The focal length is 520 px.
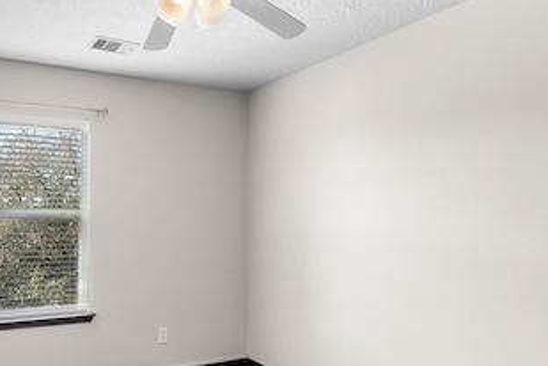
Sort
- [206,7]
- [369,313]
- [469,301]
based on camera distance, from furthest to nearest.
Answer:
[369,313]
[469,301]
[206,7]

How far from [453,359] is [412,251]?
0.63m

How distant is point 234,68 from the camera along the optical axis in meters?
3.91

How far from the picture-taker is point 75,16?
2.87 metres

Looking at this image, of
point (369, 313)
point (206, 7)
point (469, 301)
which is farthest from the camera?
point (369, 313)

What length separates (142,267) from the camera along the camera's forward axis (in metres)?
4.03

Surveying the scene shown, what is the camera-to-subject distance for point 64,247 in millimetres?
3747

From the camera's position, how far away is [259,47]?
3.45 metres

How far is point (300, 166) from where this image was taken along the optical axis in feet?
13.2

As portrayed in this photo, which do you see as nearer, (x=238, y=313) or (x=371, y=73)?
(x=371, y=73)

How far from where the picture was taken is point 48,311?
365cm

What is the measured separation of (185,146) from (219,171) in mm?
371

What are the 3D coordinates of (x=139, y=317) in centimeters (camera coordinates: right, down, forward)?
(-108, 106, 398)

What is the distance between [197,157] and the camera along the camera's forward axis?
14.3ft

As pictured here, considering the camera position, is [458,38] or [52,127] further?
[52,127]

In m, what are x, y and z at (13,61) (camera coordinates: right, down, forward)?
(-1.83, -0.84, 3.59)

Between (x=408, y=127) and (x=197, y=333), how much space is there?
7.81 ft

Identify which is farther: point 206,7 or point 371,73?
point 371,73

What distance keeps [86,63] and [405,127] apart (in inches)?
87.2

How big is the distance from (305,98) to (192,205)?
1254mm

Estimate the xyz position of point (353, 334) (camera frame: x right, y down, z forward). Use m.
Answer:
(0.51, 1.00, 3.42)

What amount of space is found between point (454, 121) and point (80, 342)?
2927 mm

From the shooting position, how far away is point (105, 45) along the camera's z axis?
333 cm
